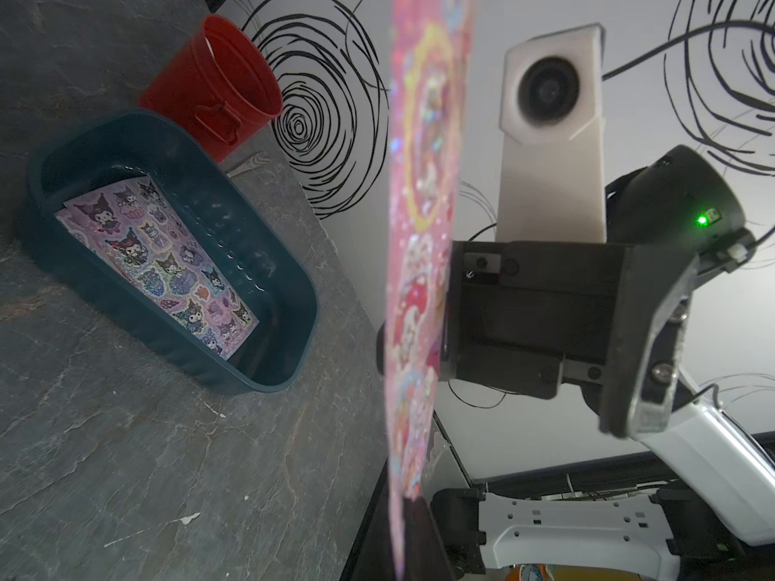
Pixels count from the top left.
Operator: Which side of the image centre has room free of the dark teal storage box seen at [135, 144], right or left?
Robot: Right.
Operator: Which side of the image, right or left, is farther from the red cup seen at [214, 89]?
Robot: Right.
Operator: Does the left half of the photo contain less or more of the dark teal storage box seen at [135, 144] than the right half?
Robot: More.
